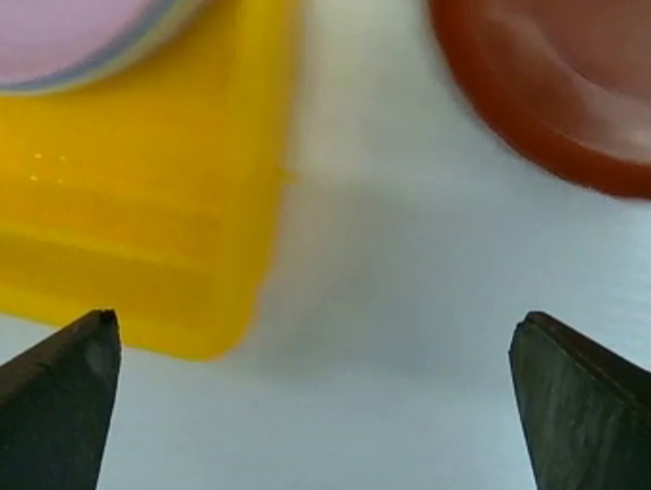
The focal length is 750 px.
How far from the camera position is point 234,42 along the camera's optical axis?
0.942 ft

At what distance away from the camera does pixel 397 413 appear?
0.29 metres

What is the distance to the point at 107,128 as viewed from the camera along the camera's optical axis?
0.31 meters

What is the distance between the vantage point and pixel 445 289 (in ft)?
0.93

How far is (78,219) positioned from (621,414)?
27.4 cm

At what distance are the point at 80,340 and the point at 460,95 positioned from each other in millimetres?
183

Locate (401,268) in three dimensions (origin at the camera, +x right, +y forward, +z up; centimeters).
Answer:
(2.9, 28.6, -0.9)

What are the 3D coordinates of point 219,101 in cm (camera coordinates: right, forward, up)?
(-4.2, 29.5, 5.7)

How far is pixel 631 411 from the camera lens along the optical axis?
3.70 inches

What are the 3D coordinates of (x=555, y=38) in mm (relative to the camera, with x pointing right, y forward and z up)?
(80, 258, 72)

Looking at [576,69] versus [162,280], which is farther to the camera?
[162,280]

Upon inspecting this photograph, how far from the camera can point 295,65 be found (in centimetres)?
28.6

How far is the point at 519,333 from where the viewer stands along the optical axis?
14.8 cm

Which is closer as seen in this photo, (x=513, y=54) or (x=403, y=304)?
(x=513, y=54)

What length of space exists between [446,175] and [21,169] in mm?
188

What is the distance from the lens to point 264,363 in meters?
0.31

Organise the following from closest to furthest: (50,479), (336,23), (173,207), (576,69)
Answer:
(50,479) → (576,69) → (336,23) → (173,207)

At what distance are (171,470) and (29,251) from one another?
11.3 centimetres

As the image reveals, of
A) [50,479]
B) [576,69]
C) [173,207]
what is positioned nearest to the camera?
[50,479]

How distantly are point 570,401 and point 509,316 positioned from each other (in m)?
0.16

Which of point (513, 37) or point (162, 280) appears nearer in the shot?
point (513, 37)

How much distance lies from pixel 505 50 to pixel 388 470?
0.17 meters

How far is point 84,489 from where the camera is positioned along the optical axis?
128 mm
